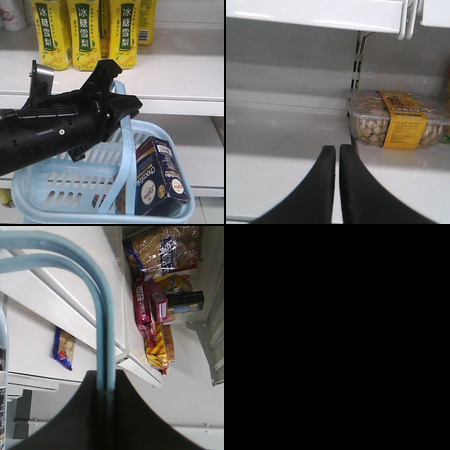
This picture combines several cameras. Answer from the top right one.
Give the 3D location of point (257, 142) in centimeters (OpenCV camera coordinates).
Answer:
(-17.3, 6.6, 49.8)

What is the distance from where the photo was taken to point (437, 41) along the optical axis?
55.7cm

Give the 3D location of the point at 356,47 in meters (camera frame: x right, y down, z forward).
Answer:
(0.047, -0.160, 0.565)

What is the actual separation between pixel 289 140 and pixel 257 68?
211mm

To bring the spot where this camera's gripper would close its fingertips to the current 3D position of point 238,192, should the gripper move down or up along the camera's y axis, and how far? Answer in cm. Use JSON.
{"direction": "down", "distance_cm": 10.4}

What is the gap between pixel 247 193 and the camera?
37.5 cm

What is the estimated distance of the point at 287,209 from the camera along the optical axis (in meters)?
0.065

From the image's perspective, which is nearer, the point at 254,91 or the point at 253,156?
the point at 253,156

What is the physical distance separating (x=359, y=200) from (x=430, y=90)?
597mm

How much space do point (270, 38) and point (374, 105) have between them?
0.981ft

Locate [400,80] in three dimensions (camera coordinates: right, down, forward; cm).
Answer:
(16.4, -8.2, 60.0)

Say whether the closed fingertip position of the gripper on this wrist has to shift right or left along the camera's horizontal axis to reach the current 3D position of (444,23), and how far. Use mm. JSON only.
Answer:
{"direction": "right", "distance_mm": 91}

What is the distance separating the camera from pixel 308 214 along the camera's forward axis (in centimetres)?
6.2

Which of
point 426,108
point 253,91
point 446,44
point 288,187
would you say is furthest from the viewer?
point 253,91

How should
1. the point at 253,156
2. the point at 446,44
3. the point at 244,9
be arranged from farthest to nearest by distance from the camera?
the point at 446,44
the point at 253,156
the point at 244,9

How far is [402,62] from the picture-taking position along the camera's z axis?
57.9 centimetres

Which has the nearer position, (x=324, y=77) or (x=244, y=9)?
(x=244, y=9)

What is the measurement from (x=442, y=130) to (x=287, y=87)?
1.270 ft

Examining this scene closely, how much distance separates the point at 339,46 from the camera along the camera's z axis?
0.562 meters

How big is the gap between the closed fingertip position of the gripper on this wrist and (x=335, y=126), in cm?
47.1

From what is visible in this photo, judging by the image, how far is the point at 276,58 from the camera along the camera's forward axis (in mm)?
575

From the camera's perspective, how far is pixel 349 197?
7.4cm

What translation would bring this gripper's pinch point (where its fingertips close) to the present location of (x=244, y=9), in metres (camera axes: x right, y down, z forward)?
(-0.083, -0.117, 0.082)

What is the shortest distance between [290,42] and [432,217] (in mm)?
466

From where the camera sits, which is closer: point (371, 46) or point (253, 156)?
point (253, 156)

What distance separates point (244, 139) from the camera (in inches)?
19.77

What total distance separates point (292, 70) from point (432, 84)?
36.6 cm
